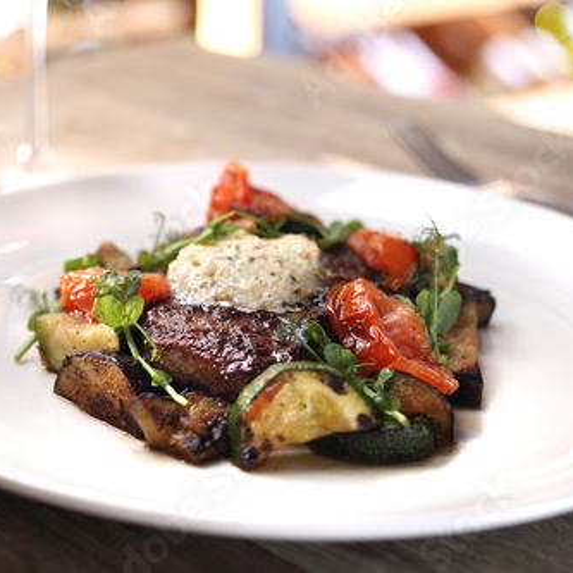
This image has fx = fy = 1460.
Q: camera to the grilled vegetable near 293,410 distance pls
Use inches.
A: approximately 18.7 inches
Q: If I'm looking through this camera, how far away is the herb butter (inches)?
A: approximately 21.5 inches
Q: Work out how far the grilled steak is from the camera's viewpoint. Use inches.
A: approximately 20.2 inches
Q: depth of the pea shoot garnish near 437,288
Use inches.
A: approximately 22.9 inches
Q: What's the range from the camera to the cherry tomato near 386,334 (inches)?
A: approximately 20.7 inches
